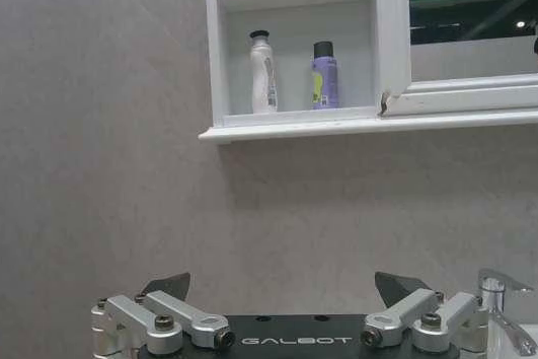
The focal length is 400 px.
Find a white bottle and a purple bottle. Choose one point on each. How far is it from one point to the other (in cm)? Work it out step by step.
White bottle: at (261, 73), depth ≈ 53.8 cm
Purple bottle: at (324, 75), depth ≈ 54.5 cm
Offset across the image ≈ 8.5 cm
Depth offset = 54.5 - 53.8 = 0.7 cm
Total distance = √(offset across the image² + depth offset²) = √(8.5² + 0.7²) = 8.5 cm
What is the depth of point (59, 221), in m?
0.666
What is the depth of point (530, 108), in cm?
49.7
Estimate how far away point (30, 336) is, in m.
0.691
